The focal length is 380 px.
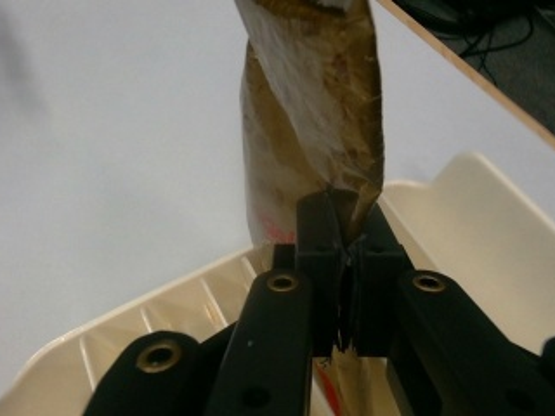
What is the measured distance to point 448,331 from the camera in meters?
0.059

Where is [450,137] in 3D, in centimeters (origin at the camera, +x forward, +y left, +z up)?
(30.7, -14.4, 5.9)

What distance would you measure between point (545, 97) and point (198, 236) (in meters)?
1.522

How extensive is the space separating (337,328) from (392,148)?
0.242m

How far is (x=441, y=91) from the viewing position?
0.337 m

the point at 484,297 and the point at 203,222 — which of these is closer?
the point at 484,297

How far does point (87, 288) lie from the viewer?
23.3cm

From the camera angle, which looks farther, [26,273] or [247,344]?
[26,273]

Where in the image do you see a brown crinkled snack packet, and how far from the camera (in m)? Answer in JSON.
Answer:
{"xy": [316, 111], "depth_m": 0.083}

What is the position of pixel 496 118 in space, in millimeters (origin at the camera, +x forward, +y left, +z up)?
(320, -193, 79)

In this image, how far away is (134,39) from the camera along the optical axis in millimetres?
363

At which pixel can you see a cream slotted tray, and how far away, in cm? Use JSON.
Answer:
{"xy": [484, 252], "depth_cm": 18.9}

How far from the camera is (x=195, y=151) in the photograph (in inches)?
11.50

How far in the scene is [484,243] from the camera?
7.38 inches

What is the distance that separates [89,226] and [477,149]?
0.978 feet

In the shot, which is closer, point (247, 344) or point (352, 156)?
point (247, 344)

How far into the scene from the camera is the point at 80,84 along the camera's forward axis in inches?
12.93

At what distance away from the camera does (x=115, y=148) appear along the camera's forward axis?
0.958ft
